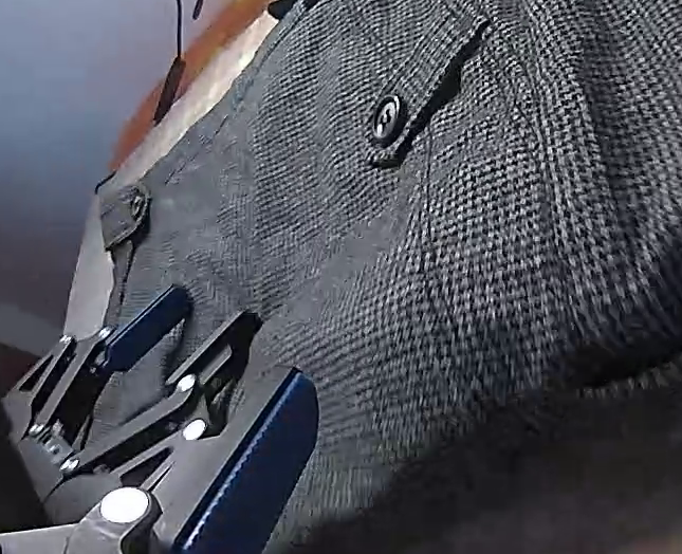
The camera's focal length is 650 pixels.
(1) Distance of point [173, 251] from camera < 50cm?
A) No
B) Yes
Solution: B) Yes
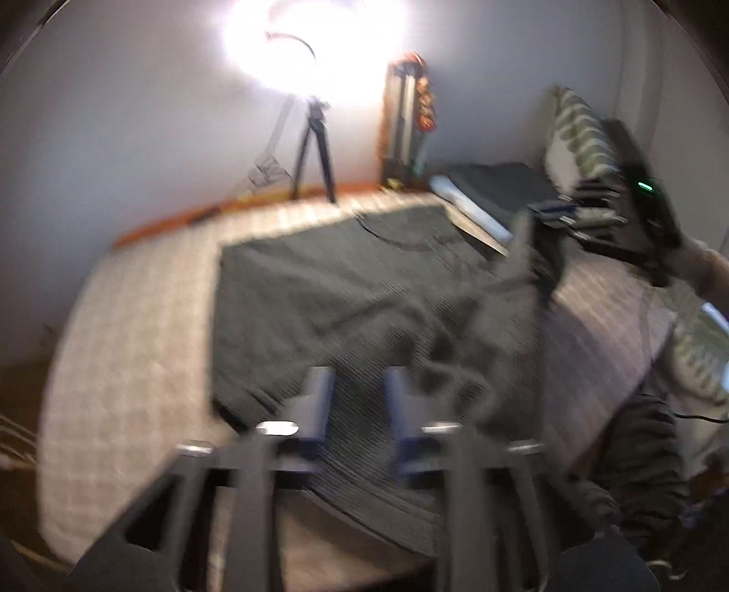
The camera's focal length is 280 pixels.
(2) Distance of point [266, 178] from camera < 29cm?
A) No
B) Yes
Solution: A) No
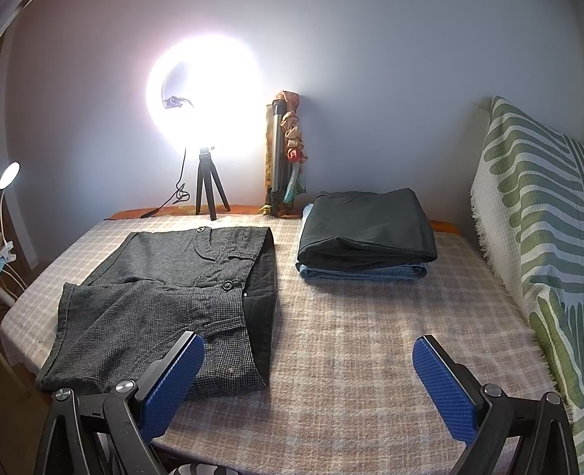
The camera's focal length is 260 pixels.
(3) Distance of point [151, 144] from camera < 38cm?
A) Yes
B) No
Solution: B) No
